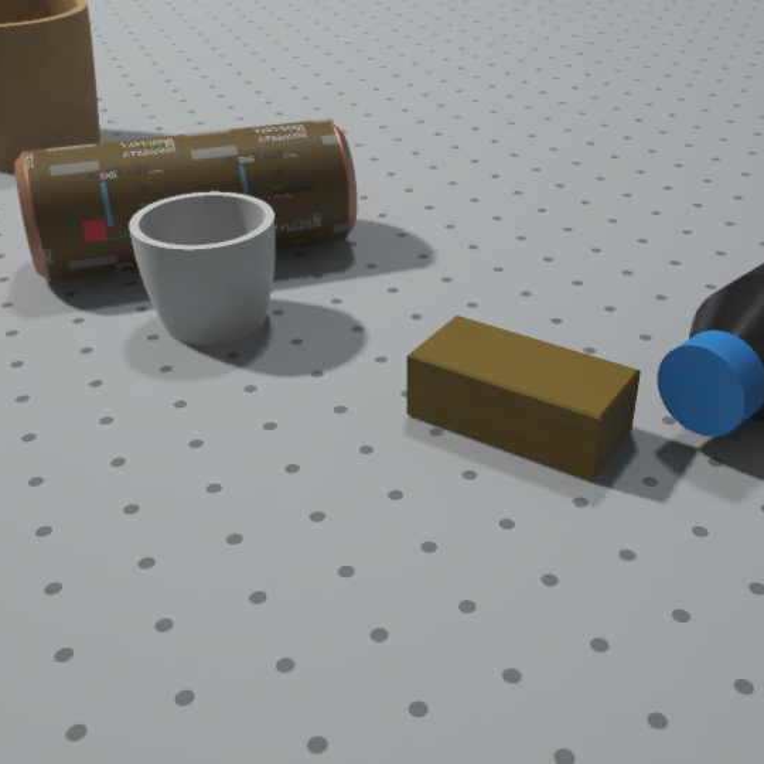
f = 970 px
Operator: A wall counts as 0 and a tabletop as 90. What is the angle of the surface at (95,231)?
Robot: 4°
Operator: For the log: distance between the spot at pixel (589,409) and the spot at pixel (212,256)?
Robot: 142 mm
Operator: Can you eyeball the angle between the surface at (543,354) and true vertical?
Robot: 90°
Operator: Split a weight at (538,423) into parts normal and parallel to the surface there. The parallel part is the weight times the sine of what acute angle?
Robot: 90°
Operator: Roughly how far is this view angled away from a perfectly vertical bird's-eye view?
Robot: 57°
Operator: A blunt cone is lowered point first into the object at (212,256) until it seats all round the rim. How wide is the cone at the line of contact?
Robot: 46 mm
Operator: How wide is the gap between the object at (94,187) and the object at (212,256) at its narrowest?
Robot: 9 mm
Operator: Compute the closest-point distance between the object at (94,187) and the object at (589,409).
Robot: 102 mm
